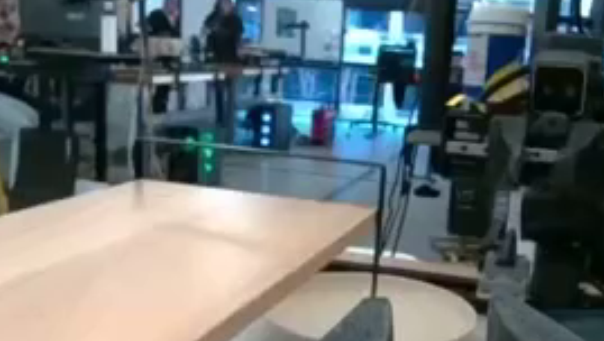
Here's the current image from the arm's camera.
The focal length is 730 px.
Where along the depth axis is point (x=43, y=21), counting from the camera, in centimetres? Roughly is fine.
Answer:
That's 407 centimetres.
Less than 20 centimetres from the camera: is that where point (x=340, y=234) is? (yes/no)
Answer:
no
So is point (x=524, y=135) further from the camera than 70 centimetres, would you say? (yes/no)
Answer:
no
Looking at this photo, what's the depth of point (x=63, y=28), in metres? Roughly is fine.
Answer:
Point (x=63, y=28) sits about 4.09 metres away.
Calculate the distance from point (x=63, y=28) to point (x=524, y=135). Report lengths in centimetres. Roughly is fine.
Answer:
388 centimetres or so.
